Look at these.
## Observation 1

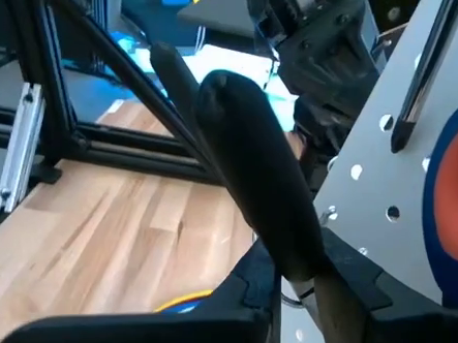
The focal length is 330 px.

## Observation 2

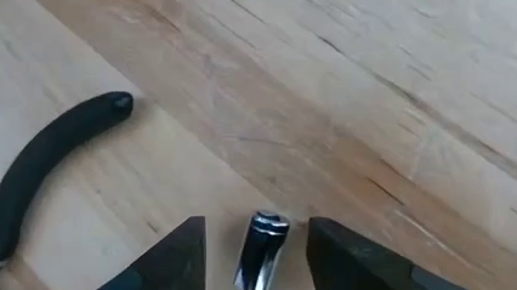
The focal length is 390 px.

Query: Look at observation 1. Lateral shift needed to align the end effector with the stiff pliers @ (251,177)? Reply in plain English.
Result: To line the gripper up with the stiff pliers @ (251,177), it needs to move 13 millimetres to the left.
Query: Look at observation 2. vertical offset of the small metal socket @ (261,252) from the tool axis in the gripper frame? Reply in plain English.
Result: The up/down move of the end effector in its own frame that lines it up with the small metal socket @ (261,252) is 5 millimetres down.
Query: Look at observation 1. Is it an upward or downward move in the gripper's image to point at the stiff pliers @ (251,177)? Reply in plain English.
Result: Going by the hand-eye camera, the hand must shift toward the stiff pliers @ (251,177) up.
